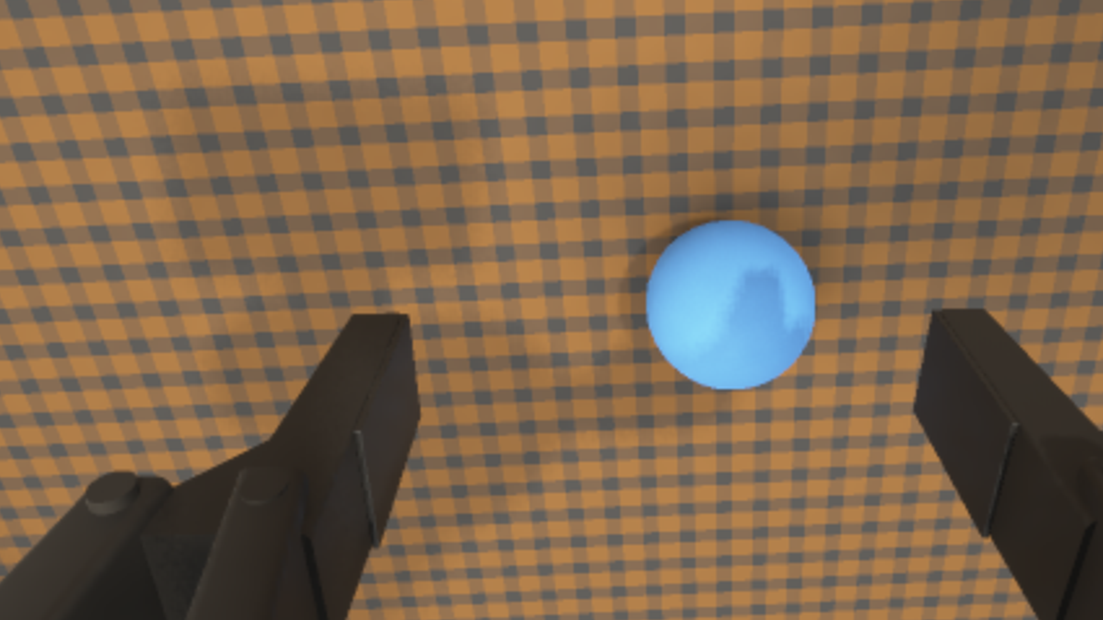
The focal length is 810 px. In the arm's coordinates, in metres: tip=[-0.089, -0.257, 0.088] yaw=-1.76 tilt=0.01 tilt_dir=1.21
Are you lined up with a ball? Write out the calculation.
Ball: pixel (730, 304)
Going straight down, the gripper lands at: (647, 143)
Gap right in the picture ≈ 0.018 m
Gap up in the picture ≈ -0.024 m
Picture right, in the arm's axes = (cos(yaw), sin(yaw)) = (cos(-1.76), sin(-1.76)) = (-0.188, -0.982)
Picture up, in the arm's axes = (-sin(yaw), cos(yaw)) = (0.982, -0.188)
Move = gap right × picture right + gap up × picture up = 0.018 × (-0.188, -0.982) + (-0.024) × (0.982, -0.188) = (-0.027, -0.013) m
Target = tip + move = (-0.089, -0.257) + (-0.027, -0.013) = (-0.116, -0.270) m
Length of the move = √((-0.027)² + (-0.013)²) = 0.030 m
Lined up (within 0.02 m)? 0.030 ≥ 0.02, so no
